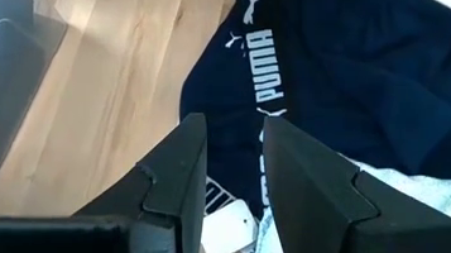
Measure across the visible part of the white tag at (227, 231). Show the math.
True span ≈ 3.8 cm
Edge pixels: (217, 210), (237, 251)
Span in the image = √((237 − 217)² + (251 − 210)²) = 46 px
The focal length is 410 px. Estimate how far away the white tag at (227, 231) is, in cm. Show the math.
Distance = focal length × true span / span in the image = 410 × 3.8 / 46 = 33.9 cm
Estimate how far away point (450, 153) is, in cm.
34.5
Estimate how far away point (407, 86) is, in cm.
35.7
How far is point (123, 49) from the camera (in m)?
0.427
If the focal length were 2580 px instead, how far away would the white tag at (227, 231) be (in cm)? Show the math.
Distance = focal length × true span / span in the image = 2580 × 3.8 / 46 = 213.1 cm
